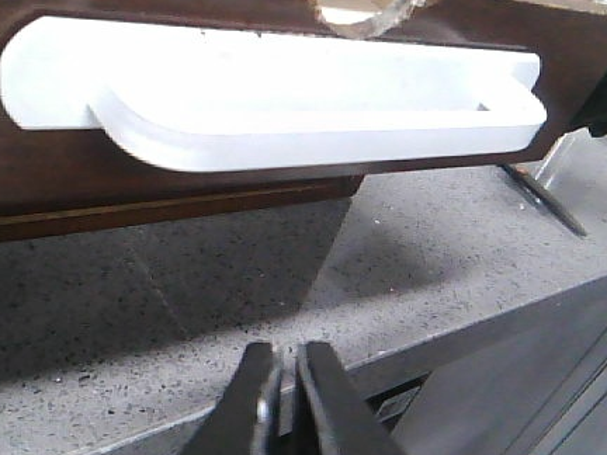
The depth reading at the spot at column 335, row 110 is 0.23 meters.
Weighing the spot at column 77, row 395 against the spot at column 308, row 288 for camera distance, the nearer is the spot at column 77, row 395.
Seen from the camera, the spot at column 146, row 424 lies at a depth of 0.29 meters.
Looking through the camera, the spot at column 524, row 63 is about 0.28 meters away.
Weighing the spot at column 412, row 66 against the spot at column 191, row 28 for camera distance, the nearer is the spot at column 191, row 28.
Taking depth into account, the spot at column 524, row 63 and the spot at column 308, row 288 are 0.17 meters apart.
